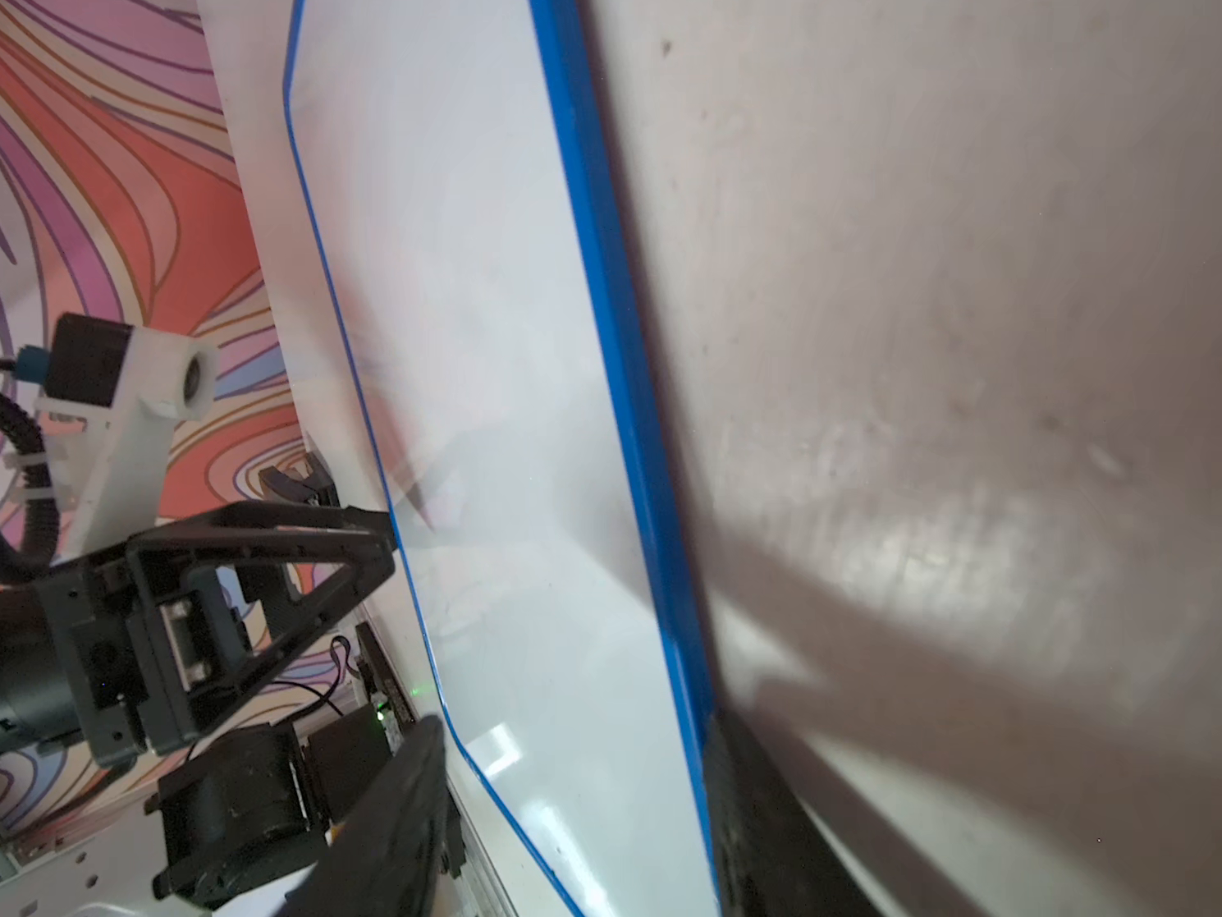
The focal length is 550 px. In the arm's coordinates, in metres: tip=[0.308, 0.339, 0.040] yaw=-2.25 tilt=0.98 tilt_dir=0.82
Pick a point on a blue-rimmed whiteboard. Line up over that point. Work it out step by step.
Blue-rimmed whiteboard: at (440, 109)
Spot straight below the gripper: (690, 678)
Error right in the picture ~ -0.074 m
Error up in the picture ~ 0.095 m
Picture right, in the arm's axes = (cos(yaw), sin(yaw)) = (cos(-2.25), sin(-2.25)) = (-0.628, -0.778)
Picture up, in the arm's axes = (-sin(yaw), cos(yaw)) = (0.778, -0.628)
Move = error right * picture right + error up * picture up = -0.074 * (-0.628, -0.778) + 0.095 * (0.778, -0.628) = (0.120, -0.002) m
Target = tip + move = (0.308, 0.339) + (0.120, -0.002) = (0.428, 0.337) m
Distance to move = sqrt(0.120**2 + (-0.002)**2) = 0.120 m
Already lined up (within 0.02 m)? 0.120 >= 0.02, so no
